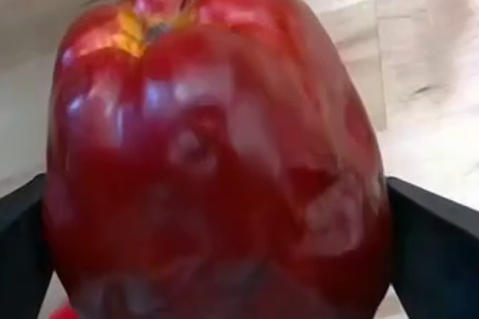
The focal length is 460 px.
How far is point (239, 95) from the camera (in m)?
0.072
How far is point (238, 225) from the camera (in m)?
0.075
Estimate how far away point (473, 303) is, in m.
0.073
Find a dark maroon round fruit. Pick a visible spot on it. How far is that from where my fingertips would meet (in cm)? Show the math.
Where the fingertips would meet: pixel (218, 194), depth ~ 11.0 cm
Dark maroon round fruit: pixel (213, 166), depth ~ 7.3 cm
Forward = object depth - fingertip depth = 7.3 - 11.0 = -3.7 cm
Right of the fingertips ~ -0.4 cm
Down from the fingertips ~ -1.1 cm
Total distance = sqrt(forward**2 + right**2 + down**2) = sqrt((-3.7)**2 + (-0.4)**2 + (-1.1)**2) = 3.9 cm
